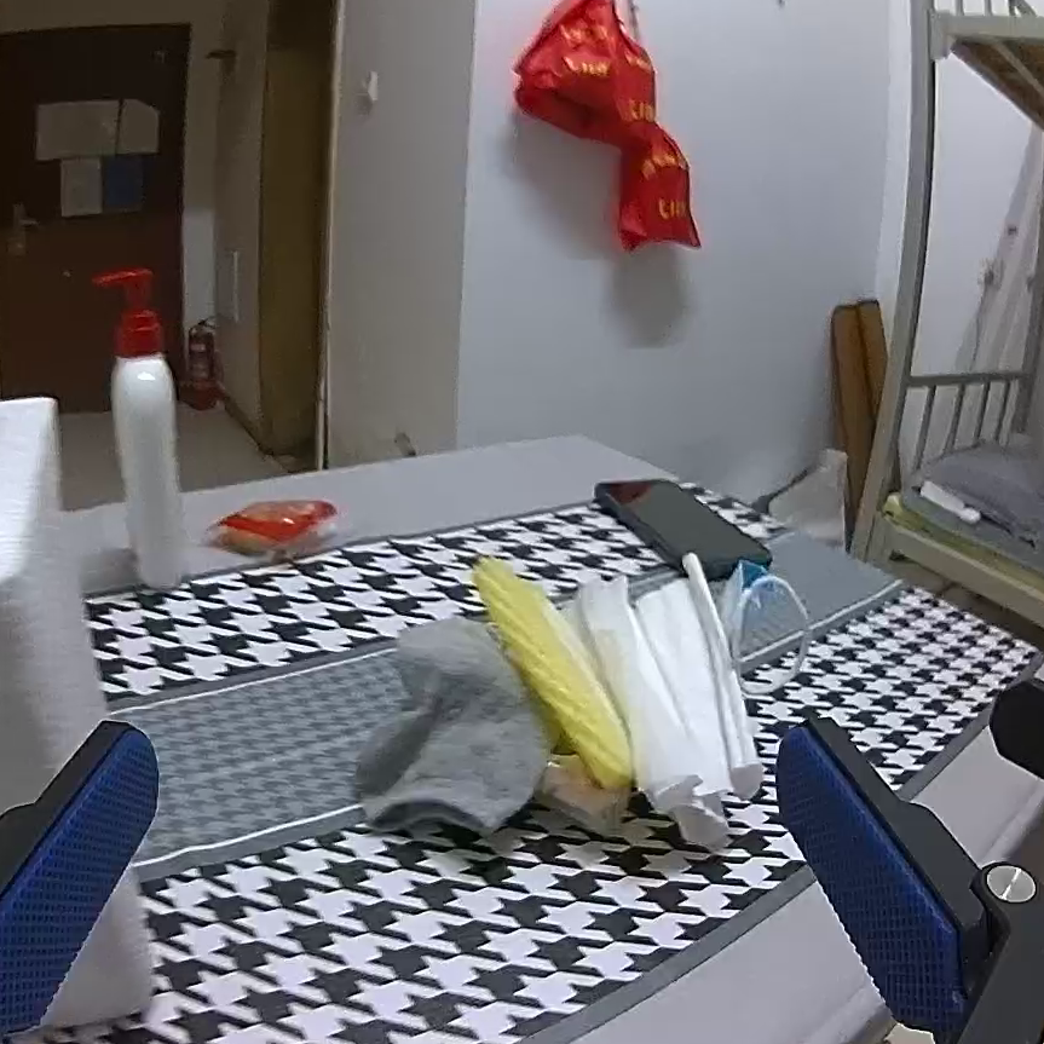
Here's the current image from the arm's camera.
Prompt: Sliding the red packet at [272, 524] away from the grey sock at [453, 731]? Push it left or right, as the camera sees it? Format: JSON
Response: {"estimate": "left"}

Prompt: If you numbered the grey sock at [453, 731] and the red packet at [272, 524] from left to right, which would get number 1: the grey sock at [453, 731] or the red packet at [272, 524]? Format: JSON
Response: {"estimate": "the red packet"}

